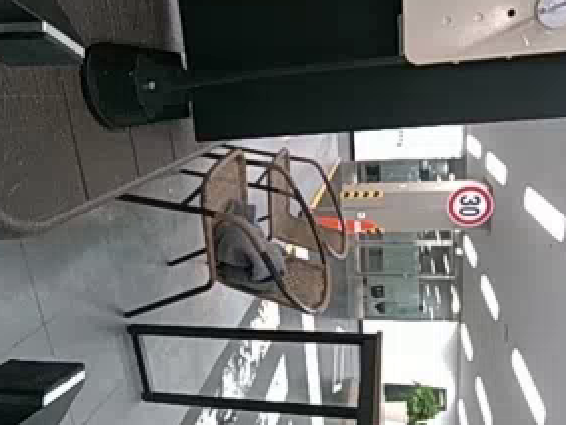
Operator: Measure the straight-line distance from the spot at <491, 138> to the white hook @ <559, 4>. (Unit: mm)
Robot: ~6016 millimeters
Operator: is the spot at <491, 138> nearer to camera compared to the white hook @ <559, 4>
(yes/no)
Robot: no
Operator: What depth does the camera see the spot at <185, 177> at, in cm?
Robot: ~208.2 centimeters
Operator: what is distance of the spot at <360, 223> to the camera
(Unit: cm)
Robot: ~611.1 centimeters
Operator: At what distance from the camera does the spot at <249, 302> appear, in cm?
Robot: ~293.6 centimeters
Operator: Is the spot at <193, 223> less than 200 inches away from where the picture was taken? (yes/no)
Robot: yes
